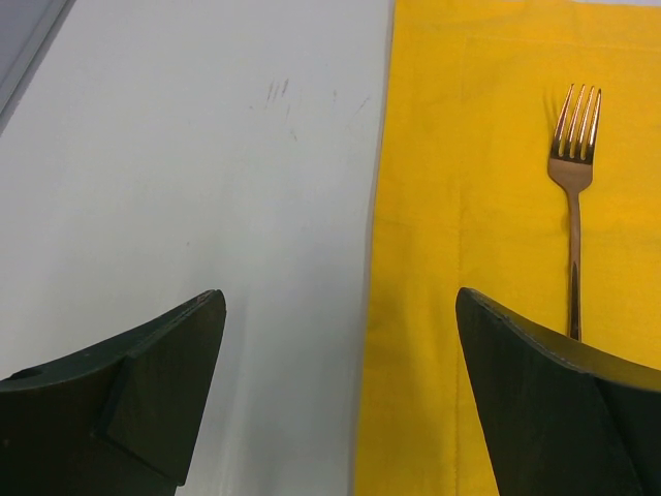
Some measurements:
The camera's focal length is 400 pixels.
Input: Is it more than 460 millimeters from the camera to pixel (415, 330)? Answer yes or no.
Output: No.
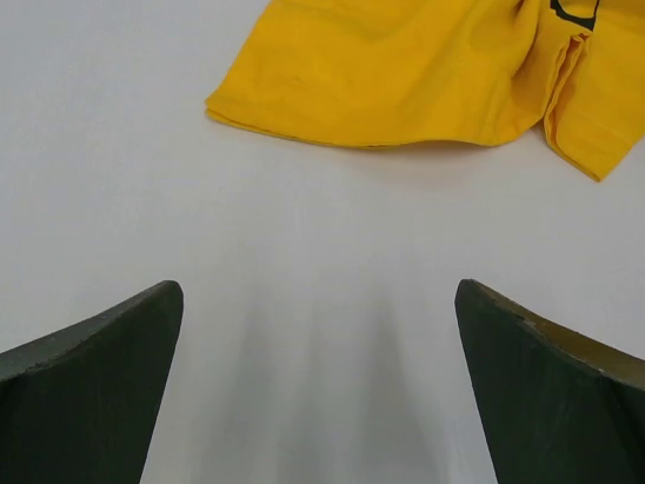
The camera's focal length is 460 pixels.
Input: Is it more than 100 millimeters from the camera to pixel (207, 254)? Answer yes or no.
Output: Yes.
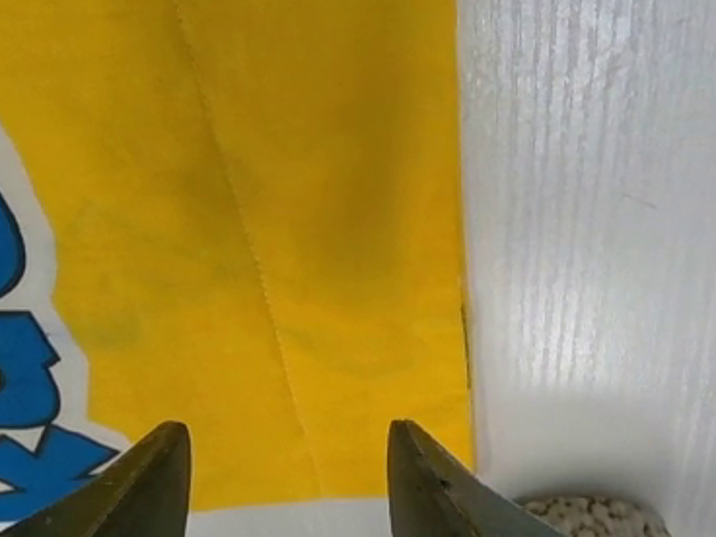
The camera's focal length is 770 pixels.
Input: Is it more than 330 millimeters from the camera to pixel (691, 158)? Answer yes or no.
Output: No.
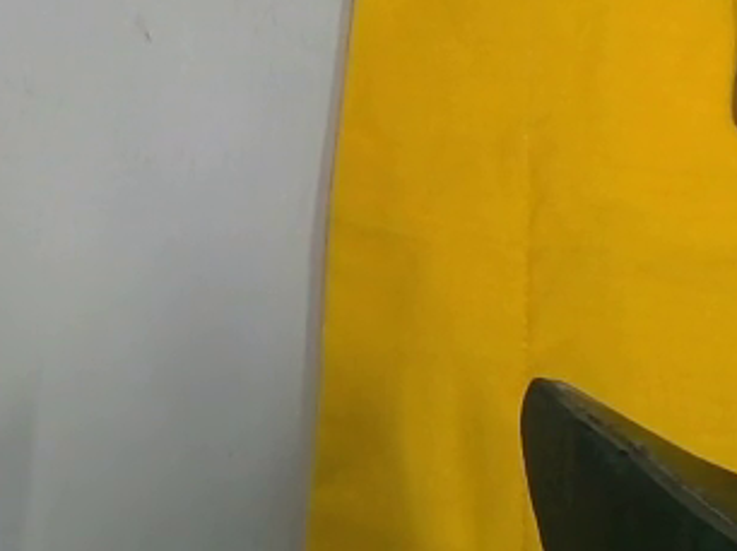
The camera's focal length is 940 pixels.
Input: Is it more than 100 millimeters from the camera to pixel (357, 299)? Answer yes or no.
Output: Yes.
